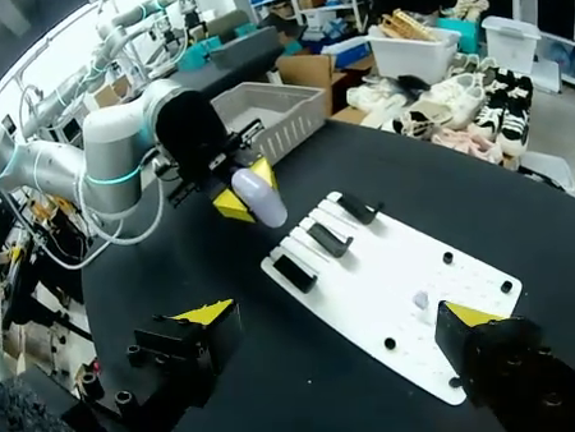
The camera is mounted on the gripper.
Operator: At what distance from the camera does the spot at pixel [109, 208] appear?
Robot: The z-distance from the camera to the spot at pixel [109, 208] is 14.9 inches.
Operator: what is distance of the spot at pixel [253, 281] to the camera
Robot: The estimated depth of the spot at pixel [253, 281] from the camera is 14.3 inches.
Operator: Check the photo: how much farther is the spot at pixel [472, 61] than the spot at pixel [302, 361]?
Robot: With the spot at pixel [302, 361] set to zero depth, the spot at pixel [472, 61] sits at 23.6 inches.
